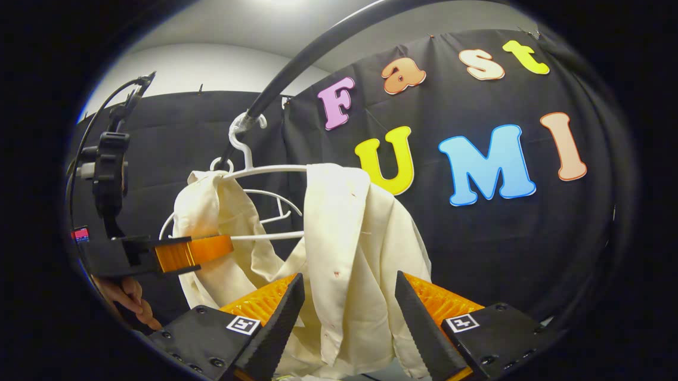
I'm trying to tell which is farther from the camera, the spot at pixel (318, 93) or the shirt seen at (353, 257). spot at pixel (318, 93)
which one closer to camera, the spot at pixel (279, 163) or the spot at pixel (406, 248)? spot at pixel (406, 248)
Given 0.1 metres, is the spot at pixel (328, 270) nearer the camera than that? No
Camera distance of the spot at pixel (427, 67)? I need it in m. Digits only. 0.645
The spot at pixel (353, 108) is how far from the camera? I need it in m. Digits only. 0.922
What's the range from the camera to the spot at pixel (279, 133)? I need it in m. Digits only. 1.225
